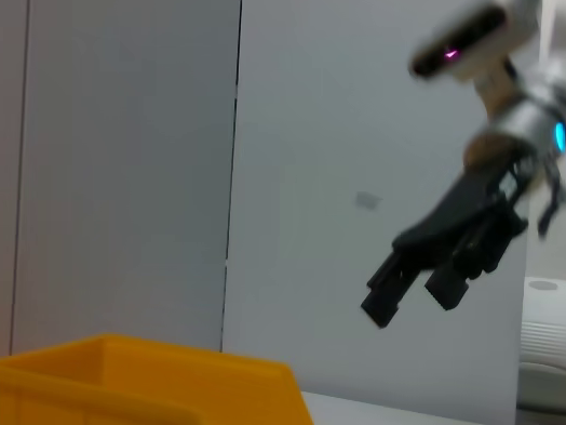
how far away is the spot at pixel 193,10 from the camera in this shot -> I'd estimate 82.8 centimeters.
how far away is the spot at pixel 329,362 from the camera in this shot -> I'd estimate 89.3 centimeters.
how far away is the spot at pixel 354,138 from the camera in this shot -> I'd estimate 89.0 centimeters.
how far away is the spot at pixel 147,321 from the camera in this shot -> I'd estimate 75.6 centimeters.
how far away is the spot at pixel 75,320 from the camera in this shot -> I'd estimate 63.9 centimeters.
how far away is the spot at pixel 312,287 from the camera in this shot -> I'd estimate 90.3 centimeters.
